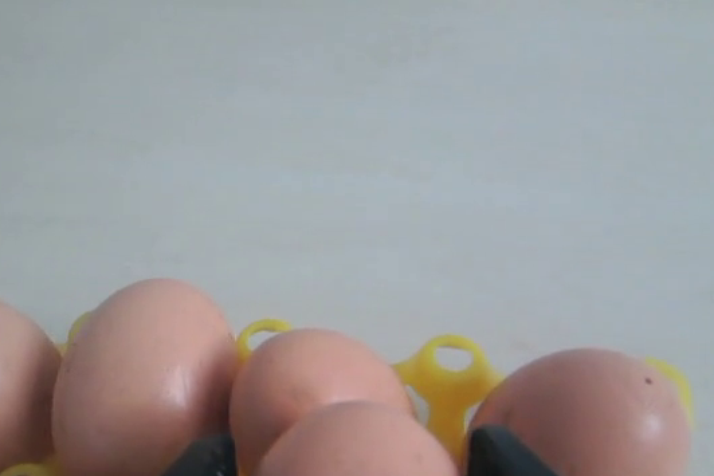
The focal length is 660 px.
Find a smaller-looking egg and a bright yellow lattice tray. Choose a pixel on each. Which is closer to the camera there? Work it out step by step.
Smaller-looking egg: at (305, 369), depth ≈ 13.8 cm
Bright yellow lattice tray: at (450, 392), depth ≈ 16.2 cm
Comparison: 13.8 < 16.2
Closer to the camera: smaller-looking egg
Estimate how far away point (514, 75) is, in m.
0.295
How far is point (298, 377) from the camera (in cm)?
13.7
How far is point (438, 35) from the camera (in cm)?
31.6
